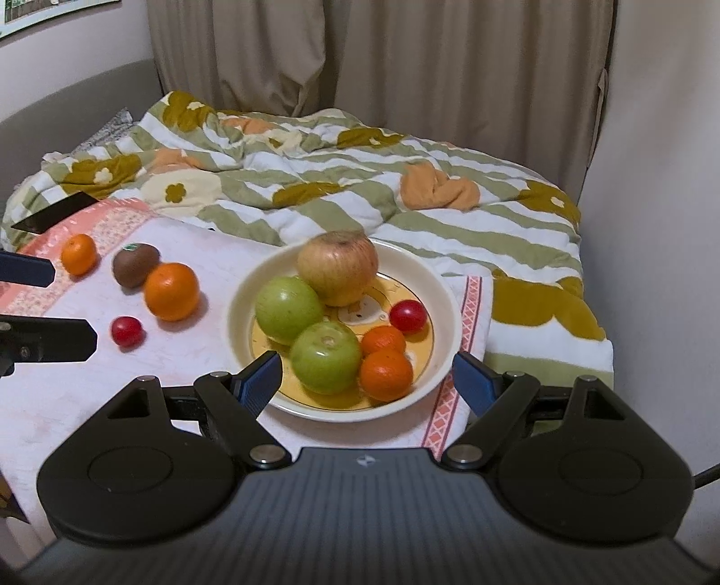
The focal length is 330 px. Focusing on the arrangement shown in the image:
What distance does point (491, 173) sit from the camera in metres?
1.003

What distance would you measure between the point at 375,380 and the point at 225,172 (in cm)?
95.7

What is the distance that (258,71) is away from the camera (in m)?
1.235

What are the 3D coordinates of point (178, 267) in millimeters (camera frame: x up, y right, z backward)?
(9, -178, -289)

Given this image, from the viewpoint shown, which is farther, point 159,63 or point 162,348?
point 159,63

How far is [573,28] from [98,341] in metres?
1.516

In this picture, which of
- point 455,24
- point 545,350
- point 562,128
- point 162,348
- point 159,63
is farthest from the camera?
point 159,63

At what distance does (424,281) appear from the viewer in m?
0.320

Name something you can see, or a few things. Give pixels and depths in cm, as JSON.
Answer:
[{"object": "yellow-red apple", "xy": [339, 268], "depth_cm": 27.5}, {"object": "cream plate", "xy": [446, 288], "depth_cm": 29.9}, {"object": "cherry tomato", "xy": [407, 316], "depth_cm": 28.2}]

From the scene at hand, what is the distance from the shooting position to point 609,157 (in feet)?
2.729

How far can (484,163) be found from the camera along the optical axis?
1.080m

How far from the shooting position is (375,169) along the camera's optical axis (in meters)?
0.950

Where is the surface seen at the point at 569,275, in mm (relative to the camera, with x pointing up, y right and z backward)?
(3, 428, -610)

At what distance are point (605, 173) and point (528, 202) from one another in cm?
35.0

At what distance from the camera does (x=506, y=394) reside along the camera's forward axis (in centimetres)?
8.1

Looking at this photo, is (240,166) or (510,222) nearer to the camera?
(510,222)

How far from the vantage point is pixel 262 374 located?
4.29 inches

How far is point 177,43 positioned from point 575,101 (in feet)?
6.196
